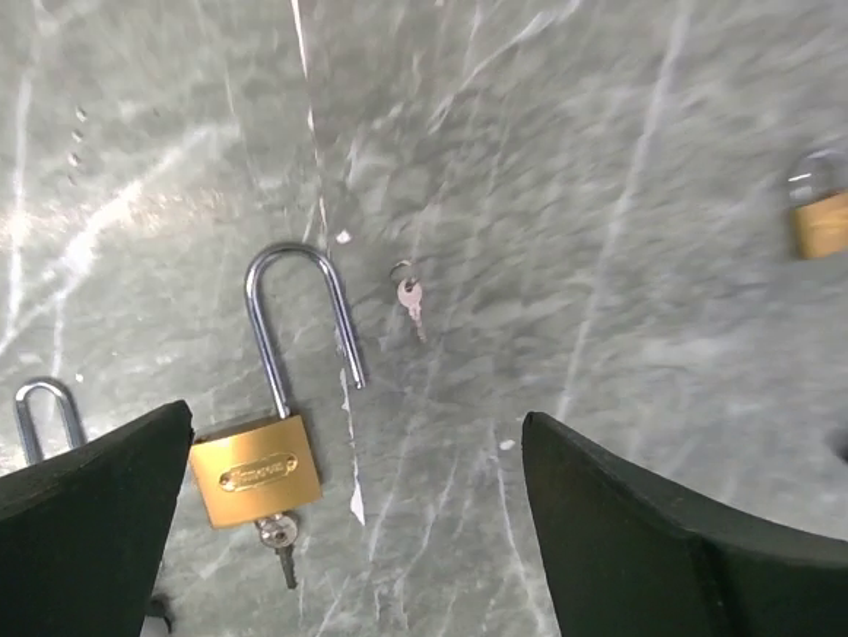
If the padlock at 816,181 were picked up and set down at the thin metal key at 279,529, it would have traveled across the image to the left.
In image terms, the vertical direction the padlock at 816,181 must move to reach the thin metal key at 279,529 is down.
